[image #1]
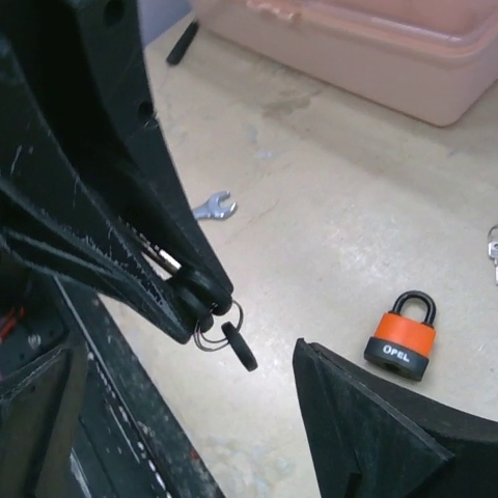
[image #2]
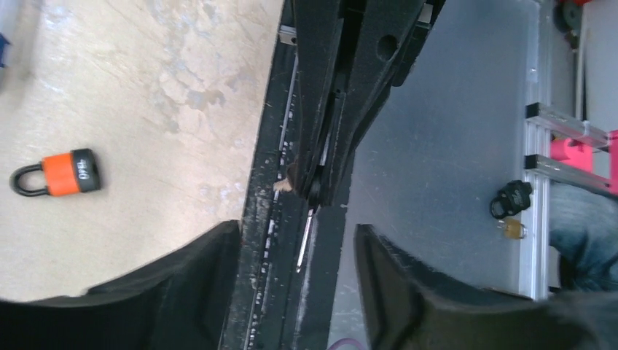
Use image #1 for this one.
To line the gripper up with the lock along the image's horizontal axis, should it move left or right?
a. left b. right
b.
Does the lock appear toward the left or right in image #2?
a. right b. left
b.
